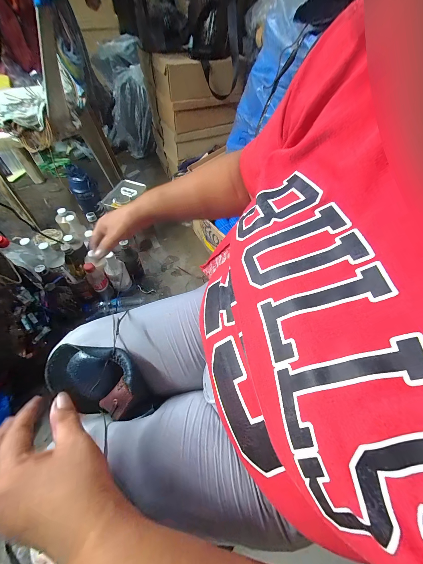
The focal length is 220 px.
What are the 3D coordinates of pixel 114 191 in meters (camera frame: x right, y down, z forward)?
(-0.360, -0.336, 0.822)

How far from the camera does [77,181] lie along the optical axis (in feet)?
2.547

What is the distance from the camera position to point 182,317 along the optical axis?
0.336 m

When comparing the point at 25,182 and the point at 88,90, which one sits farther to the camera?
the point at 25,182

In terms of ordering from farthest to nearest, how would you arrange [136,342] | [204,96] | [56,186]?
1. [56,186]
2. [204,96]
3. [136,342]

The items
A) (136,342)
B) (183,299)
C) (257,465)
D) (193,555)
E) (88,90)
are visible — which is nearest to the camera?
(193,555)

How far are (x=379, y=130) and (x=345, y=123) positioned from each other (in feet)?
0.078

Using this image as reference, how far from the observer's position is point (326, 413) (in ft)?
0.402

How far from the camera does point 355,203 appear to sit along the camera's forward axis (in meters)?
0.151

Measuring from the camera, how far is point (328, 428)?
0.395ft

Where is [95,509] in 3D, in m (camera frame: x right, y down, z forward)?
(-0.084, 0.163, 0.160)

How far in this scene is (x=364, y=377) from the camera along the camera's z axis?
0.388 feet

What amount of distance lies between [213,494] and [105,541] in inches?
4.76

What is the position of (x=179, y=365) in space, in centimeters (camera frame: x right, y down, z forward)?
(-4.7, 12.1, 32.2)

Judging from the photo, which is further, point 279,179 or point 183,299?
point 183,299

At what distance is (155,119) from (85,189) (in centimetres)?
51.3

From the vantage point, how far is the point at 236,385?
20.5cm

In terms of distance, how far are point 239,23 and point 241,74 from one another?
0.473 ft

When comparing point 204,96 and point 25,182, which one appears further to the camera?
point 25,182

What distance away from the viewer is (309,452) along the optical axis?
0.125m

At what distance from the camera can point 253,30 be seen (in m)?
0.784

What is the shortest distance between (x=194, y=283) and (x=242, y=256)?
0.699 m

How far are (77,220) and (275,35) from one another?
2.663 ft
